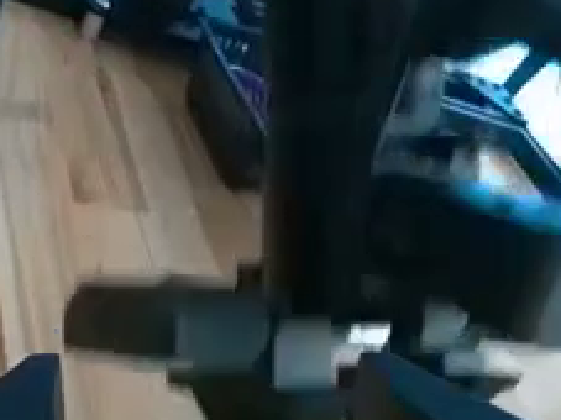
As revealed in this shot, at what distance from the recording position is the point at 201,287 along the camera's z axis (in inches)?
8.03

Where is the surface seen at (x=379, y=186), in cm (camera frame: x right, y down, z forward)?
(2.8, -0.7, 24.3)

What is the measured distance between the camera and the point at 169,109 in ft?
1.662

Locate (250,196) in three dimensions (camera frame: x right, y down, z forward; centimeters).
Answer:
(-2.0, -0.8, 48.6)

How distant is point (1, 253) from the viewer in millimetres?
343

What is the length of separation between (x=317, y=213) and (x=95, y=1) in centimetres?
33.2

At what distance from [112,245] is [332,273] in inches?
7.07

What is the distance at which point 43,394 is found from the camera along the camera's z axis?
8.6 cm

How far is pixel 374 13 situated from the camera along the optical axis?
21.9 cm

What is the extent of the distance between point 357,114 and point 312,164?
19mm

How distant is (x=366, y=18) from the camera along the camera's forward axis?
0.222 m

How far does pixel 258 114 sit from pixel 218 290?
262 millimetres

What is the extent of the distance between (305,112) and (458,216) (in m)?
0.052

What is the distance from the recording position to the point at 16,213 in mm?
367

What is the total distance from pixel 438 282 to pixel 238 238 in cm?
23.2

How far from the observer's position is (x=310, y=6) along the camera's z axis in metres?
0.237

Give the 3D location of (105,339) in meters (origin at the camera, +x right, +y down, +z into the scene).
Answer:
(-0.044, 0.033, 0.197)

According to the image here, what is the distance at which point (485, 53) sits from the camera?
0.209 meters
